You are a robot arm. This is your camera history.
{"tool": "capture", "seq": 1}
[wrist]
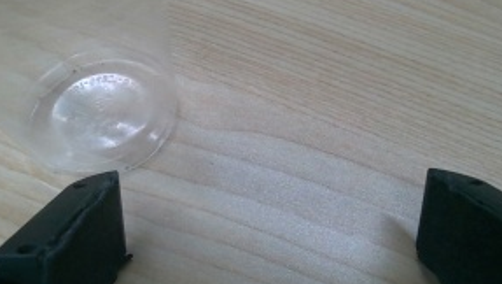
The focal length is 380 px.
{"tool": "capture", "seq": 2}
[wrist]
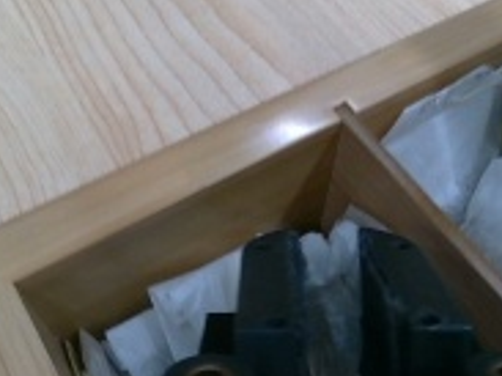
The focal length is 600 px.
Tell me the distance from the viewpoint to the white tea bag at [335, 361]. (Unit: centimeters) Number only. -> 9
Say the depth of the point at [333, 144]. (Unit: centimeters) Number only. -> 12
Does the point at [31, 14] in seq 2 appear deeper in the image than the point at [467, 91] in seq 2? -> Yes
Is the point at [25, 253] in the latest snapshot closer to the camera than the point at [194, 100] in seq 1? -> Yes
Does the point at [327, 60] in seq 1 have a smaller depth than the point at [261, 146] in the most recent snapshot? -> No
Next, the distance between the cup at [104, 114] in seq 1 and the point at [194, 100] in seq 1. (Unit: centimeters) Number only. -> 3
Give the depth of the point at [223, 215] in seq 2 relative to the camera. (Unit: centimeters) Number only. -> 12
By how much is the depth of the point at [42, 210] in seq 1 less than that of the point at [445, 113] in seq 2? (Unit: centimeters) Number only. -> 6
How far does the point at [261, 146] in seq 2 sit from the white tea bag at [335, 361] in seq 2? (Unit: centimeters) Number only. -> 4
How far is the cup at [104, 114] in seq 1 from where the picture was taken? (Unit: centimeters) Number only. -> 12
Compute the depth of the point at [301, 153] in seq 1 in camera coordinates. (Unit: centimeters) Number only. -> 12
